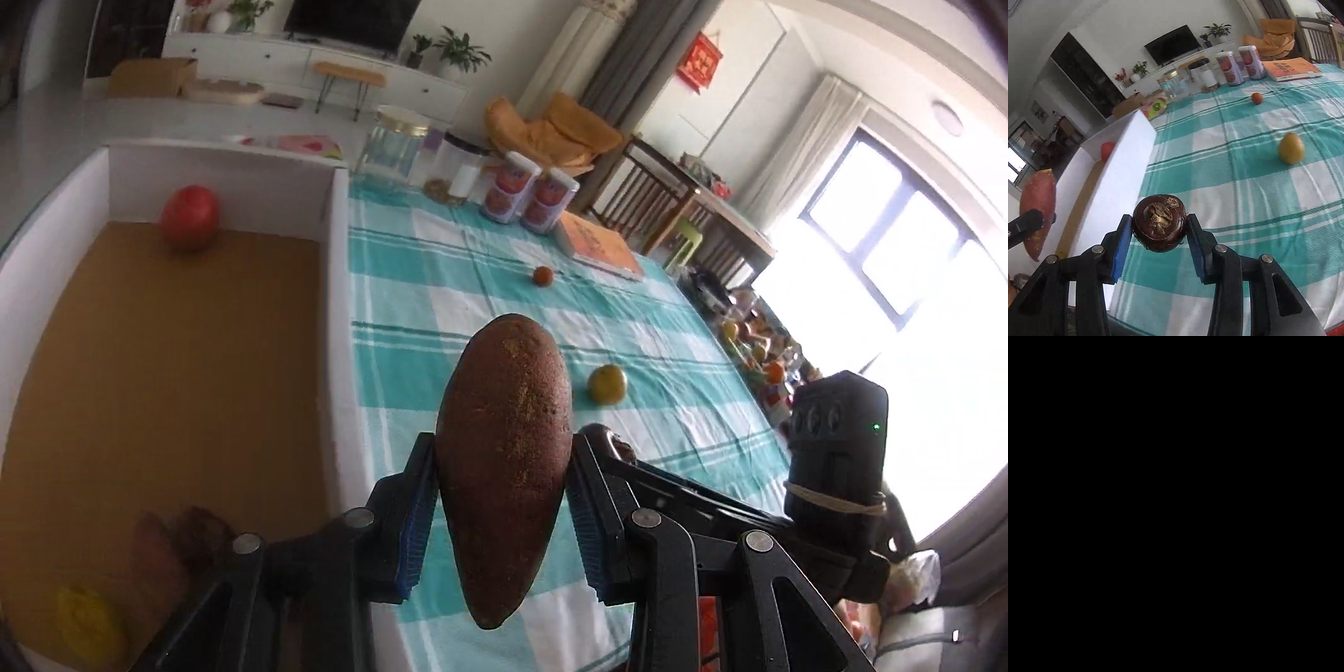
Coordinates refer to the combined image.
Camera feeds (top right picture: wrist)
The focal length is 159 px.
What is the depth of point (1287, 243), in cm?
13.4
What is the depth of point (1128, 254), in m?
0.262
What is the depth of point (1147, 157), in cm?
41.2
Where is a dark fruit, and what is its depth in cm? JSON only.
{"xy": [1159, 224], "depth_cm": 10.4}
